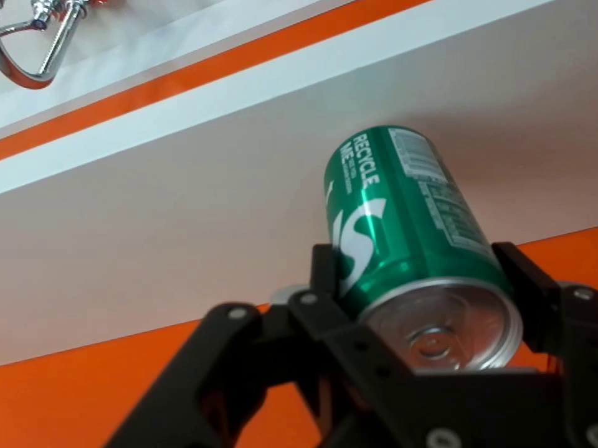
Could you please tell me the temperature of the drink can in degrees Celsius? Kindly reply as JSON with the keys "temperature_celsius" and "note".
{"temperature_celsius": null, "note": "The temperature can't be told from the photo."}
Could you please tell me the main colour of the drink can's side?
The side of the drink can is mainly green.
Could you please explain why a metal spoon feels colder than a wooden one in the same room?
Metal conducts heat away from your hand faster than wood does, so it feels colder even at the same temperature.
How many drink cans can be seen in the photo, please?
Just one can.
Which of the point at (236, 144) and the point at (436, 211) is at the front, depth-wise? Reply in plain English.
That's the point at (436, 211).
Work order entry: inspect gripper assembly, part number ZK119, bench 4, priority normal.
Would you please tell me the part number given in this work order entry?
The part number given is ZK119.
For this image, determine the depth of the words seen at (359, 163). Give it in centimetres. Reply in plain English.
Approximately 18.4 centimeters.
